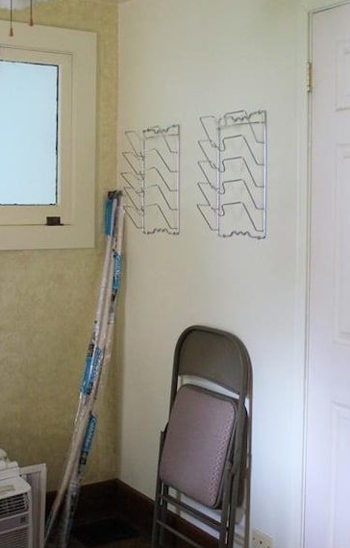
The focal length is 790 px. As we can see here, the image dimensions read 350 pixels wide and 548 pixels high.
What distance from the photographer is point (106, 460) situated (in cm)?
401

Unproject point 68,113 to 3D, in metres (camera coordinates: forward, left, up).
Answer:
(3.77, 0.50, 0.76)

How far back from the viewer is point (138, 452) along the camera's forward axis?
3830 mm

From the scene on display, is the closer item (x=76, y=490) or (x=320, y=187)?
(x=320, y=187)

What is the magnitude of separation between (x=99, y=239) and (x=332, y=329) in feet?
5.12

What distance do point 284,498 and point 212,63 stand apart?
5.71 feet

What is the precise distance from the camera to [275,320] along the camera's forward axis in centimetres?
292

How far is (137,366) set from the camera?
3.82 metres

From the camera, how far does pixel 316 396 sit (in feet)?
8.99

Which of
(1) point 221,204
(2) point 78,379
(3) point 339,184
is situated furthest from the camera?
(2) point 78,379

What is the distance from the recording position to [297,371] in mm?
2797

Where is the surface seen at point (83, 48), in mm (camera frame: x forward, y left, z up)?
(3770, 435, 1073)

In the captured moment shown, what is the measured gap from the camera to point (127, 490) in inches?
154

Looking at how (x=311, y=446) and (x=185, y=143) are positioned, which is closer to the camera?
(x=311, y=446)

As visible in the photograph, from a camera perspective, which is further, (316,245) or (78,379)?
(78,379)

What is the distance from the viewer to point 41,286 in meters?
3.75

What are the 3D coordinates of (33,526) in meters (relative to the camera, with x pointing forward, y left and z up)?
(3.36, 0.59, -1.06)

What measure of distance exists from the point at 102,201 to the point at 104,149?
0.84ft

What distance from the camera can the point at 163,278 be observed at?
359 centimetres

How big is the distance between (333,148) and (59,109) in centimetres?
160

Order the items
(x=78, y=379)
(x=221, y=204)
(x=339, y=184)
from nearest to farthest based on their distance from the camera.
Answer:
1. (x=339, y=184)
2. (x=221, y=204)
3. (x=78, y=379)

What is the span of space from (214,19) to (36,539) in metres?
2.34

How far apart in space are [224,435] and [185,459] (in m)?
0.25
